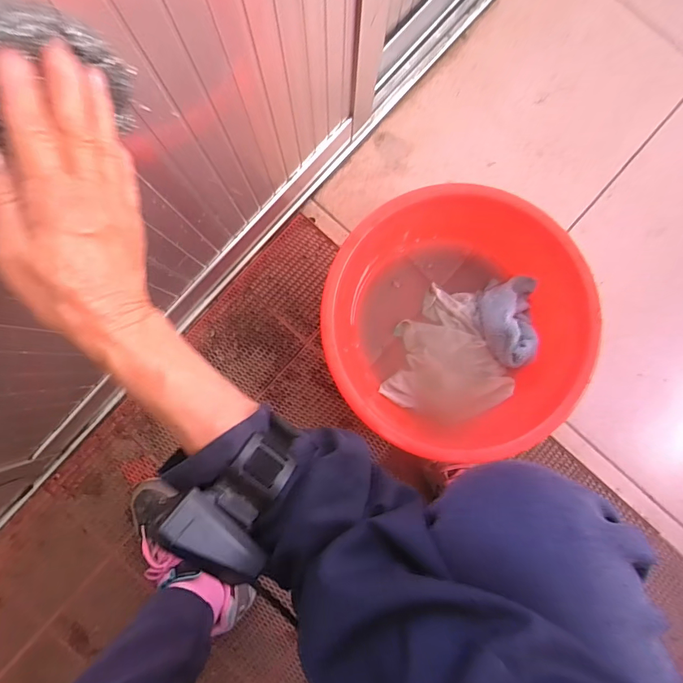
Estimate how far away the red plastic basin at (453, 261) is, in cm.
61.4
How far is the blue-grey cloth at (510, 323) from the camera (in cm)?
62.4
